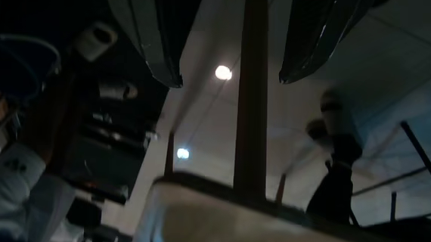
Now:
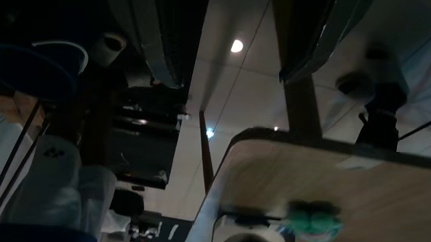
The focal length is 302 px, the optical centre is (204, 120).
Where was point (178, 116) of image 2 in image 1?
[147, 134]
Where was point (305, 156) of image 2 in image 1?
[230, 211]
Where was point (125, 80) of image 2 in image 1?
[98, 88]
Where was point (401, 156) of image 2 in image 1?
[328, 225]
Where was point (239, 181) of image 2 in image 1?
[167, 223]
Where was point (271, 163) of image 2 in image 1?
[198, 211]
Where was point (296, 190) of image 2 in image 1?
[225, 241]
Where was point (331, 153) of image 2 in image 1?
[257, 213]
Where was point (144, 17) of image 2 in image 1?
on the gripper
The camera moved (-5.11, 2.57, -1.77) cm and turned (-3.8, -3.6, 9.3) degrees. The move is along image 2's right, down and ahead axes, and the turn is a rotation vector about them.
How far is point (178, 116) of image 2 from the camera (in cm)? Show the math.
In image 1: (147, 134)
Lens distortion: small
With the camera's turn undone = (147, 134) rotated by (3.8, 3.6, -9.3) degrees = (168, 121)
Disparity in x = 168 - 178 = -10 px
Pixels from centre = 168 - 204 = -36 px
Depth = (focal length · move right - pixels from centre · move ahead) / disparity = (302 · (-5.11) - (-36) · (-1.77)) / (-10) = (-1543.22 - 63.72) / (-10) = -1606.94 / (-10) = 160.7 cm
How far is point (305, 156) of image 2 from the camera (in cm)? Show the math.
In image 1: (230, 211)
Lens distortion: small
With the camera's turn undone = (230, 211) rotated by (3.8, 3.6, -9.3) degrees = (261, 183)
Disparity in x = 261 - 305 = -44 px
Pixels from centre = 261 - 204 = 57 px
Depth = (focal length · move right - pixels from centre · move ahead) / disparity = (302 · (-5.11) - 57 · (-1.77)) / (-44) = (-1543.22 - (-100.89)) / (-44) = -1442.33 / (-44) = 32.8 cm
